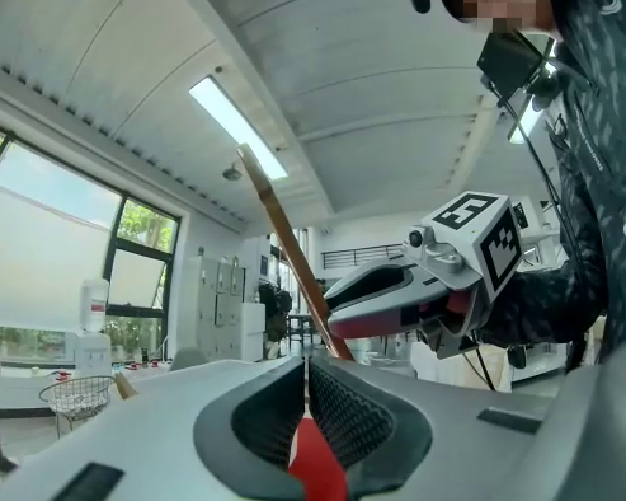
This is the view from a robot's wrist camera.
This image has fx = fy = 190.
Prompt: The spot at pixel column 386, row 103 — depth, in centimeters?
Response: about 158.9 centimeters

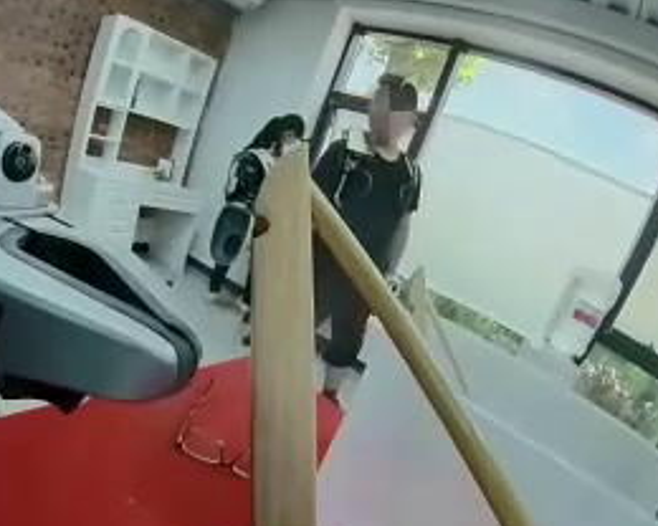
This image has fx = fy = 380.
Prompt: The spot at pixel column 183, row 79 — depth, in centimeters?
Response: about 332.2 centimeters

